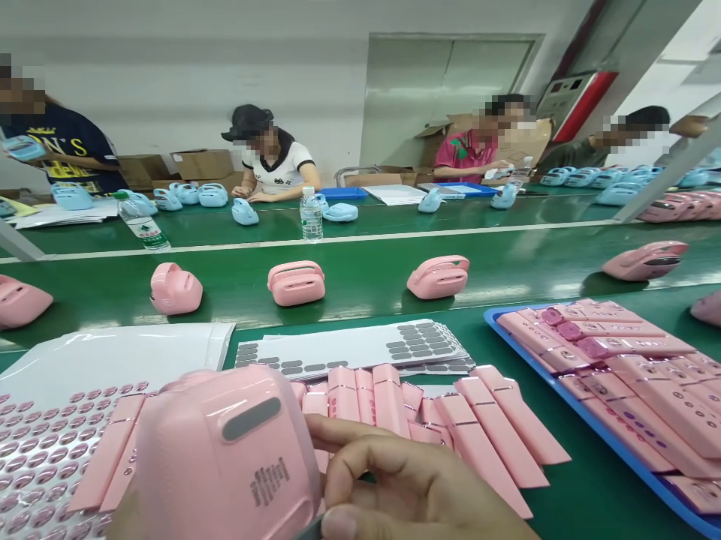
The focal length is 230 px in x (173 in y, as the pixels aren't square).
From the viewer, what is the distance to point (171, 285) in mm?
386

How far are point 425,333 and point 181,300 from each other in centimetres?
45.5

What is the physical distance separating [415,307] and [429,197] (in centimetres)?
70.9

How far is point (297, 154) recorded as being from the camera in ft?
3.740

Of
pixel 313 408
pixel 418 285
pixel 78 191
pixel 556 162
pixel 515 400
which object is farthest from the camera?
pixel 556 162

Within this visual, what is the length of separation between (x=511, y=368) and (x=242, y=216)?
3.043 feet

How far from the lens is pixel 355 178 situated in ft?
6.689

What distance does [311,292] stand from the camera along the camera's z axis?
45.9 cm

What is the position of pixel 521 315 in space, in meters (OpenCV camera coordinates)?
(0.264, 0.102, 0.435)

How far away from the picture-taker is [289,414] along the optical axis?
0.397ft

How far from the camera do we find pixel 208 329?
37.2 centimetres

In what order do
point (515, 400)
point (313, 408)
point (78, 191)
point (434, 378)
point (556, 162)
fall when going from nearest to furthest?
1. point (313, 408)
2. point (515, 400)
3. point (434, 378)
4. point (78, 191)
5. point (556, 162)

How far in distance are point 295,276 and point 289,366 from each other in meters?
0.211

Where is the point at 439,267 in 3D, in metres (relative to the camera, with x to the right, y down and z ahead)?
(0.151, -0.006, 0.491)

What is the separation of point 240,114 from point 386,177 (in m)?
1.226

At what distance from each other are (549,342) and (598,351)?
4.9 centimetres

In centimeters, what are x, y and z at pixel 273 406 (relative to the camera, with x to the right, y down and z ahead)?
(-4.6, 9.6, 11.5)

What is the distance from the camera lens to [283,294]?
439mm

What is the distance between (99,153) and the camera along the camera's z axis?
95.3 cm

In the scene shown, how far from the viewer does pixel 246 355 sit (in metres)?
0.332

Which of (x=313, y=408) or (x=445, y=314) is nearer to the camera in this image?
(x=313, y=408)

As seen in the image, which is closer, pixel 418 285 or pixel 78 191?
pixel 418 285
